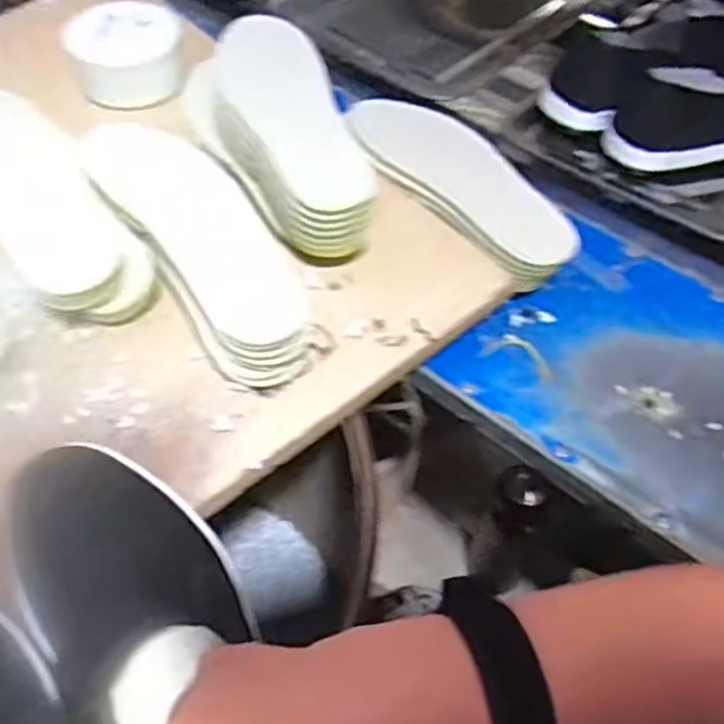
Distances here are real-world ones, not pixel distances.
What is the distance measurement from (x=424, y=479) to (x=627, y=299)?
529 millimetres

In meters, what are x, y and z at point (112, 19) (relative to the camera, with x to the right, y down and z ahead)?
(-0.230, -0.316, 0.690)

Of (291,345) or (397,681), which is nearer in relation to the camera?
(397,681)

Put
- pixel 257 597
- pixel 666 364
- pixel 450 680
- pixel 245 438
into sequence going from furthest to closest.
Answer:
1. pixel 257 597
2. pixel 666 364
3. pixel 245 438
4. pixel 450 680

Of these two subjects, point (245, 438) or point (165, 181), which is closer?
point (245, 438)

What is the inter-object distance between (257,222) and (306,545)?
1.592 feet

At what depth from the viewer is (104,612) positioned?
0.456 metres

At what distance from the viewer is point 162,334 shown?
553mm

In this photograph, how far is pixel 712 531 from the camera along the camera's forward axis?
20.72 inches

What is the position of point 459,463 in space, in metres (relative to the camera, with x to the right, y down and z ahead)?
(0.141, 0.146, 1.079)

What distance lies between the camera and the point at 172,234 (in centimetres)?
56.9

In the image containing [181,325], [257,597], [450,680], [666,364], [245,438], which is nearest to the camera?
[450,680]

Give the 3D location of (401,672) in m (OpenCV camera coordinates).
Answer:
(0.013, 0.100, 0.242)

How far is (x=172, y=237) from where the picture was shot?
1.864ft

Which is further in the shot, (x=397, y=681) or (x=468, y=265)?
(x=468, y=265)

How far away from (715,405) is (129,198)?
1.622 feet

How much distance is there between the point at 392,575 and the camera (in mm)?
1191

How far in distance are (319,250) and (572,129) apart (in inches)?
12.30

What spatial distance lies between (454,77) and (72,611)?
0.671 m

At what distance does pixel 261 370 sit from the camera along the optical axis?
52.7 cm

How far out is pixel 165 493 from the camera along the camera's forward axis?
0.455 meters

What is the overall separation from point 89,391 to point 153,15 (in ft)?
1.298

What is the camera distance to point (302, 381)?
0.535 m
